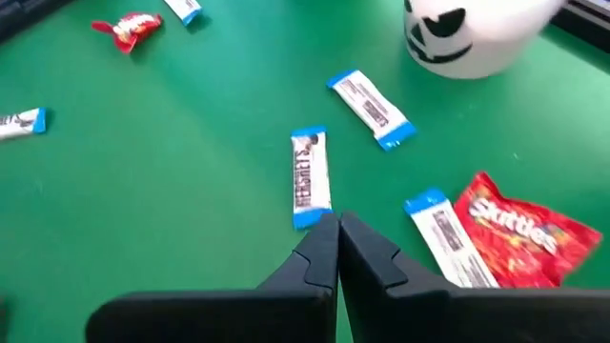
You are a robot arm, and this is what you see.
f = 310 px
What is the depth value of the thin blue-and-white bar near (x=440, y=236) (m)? 0.225 m
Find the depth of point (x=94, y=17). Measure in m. 0.420 m
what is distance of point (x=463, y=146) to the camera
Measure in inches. 10.2 in
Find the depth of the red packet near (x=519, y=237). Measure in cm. 21.5 cm
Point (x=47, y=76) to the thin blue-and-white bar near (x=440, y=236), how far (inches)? 19.1 in
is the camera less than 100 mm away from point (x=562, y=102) no
